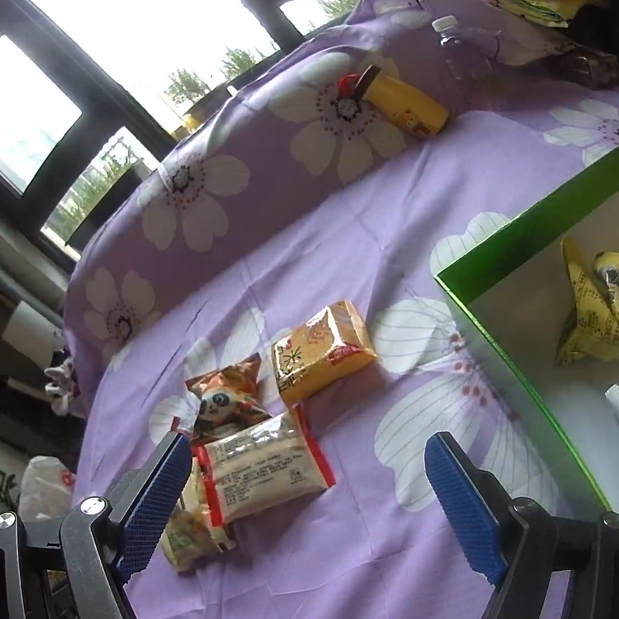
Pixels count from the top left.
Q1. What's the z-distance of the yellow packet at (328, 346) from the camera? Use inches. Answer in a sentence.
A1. Measured from the camera, the yellow packet at (328, 346) is 10.2 in away.

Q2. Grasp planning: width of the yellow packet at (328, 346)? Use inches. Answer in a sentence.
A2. Width-wise, the yellow packet at (328, 346) comes in at 3.2 in.

